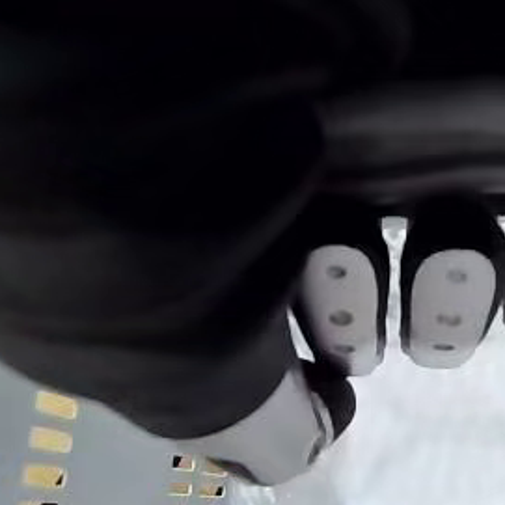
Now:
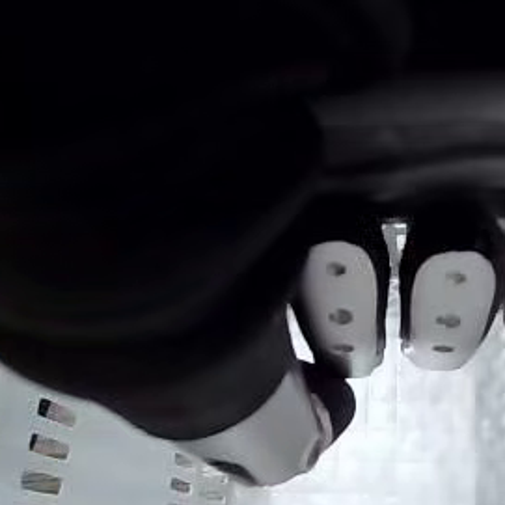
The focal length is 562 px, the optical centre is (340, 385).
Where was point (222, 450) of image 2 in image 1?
on the gripper
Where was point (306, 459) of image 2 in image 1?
on the gripper
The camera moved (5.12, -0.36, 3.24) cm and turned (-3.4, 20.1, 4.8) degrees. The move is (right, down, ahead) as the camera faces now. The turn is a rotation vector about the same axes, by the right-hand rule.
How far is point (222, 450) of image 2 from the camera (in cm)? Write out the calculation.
Same point in image 1: it moves with the camera, so can't triangulate
Depth ≈ 9.3 cm
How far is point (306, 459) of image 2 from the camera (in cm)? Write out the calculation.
Same point in image 1: it moves with the camera, so can't triangulate
Depth ≈ 10.9 cm
